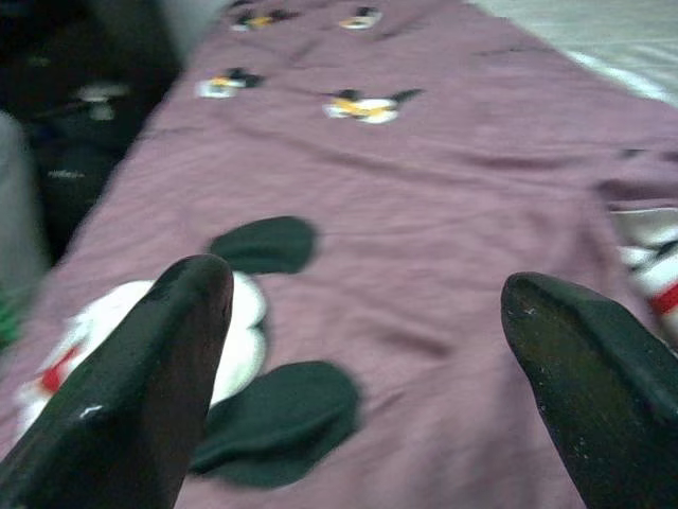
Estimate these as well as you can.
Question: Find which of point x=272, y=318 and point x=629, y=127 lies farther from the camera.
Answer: point x=629, y=127

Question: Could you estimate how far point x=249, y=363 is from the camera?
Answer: 0.272 metres

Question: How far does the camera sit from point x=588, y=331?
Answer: 0.070 metres

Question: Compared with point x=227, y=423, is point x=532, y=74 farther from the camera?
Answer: yes

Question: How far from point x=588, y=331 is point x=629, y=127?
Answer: 0.376 metres

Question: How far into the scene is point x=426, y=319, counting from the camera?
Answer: 0.266 metres

